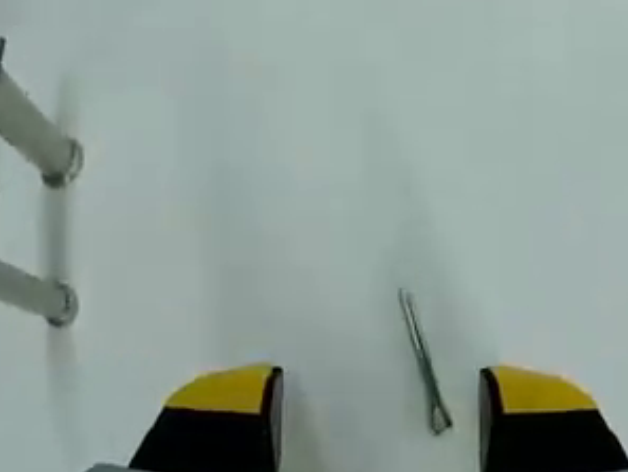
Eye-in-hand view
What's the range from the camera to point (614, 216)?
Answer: 15 centimeters
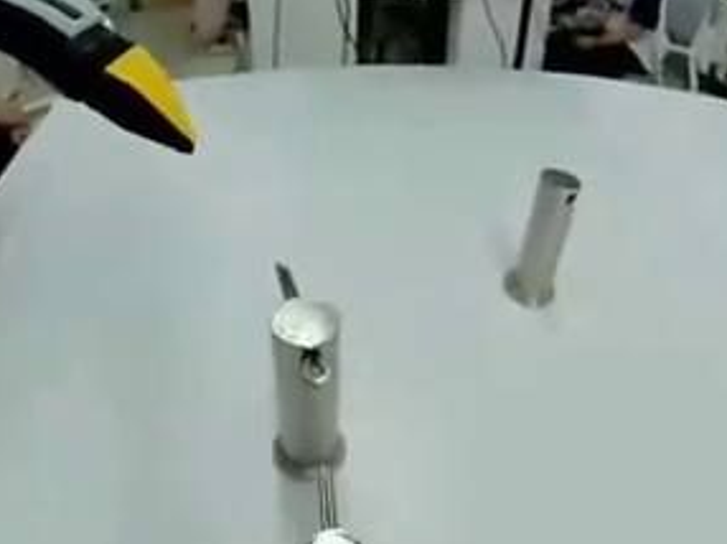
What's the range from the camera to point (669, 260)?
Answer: 30 centimeters
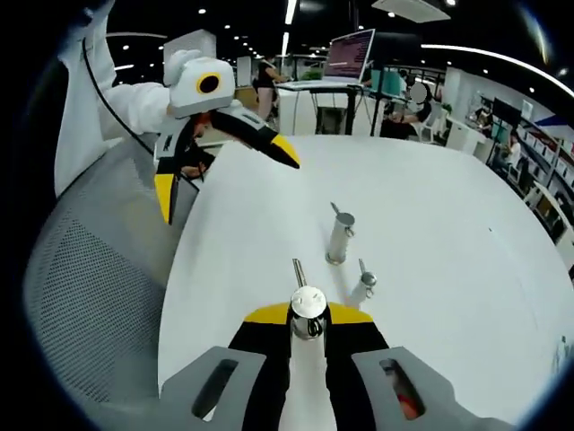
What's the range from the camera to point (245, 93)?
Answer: 405 centimeters
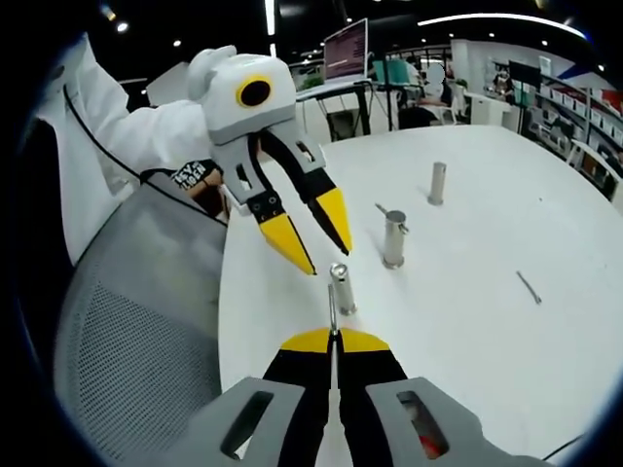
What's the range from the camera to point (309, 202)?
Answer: 16 centimeters
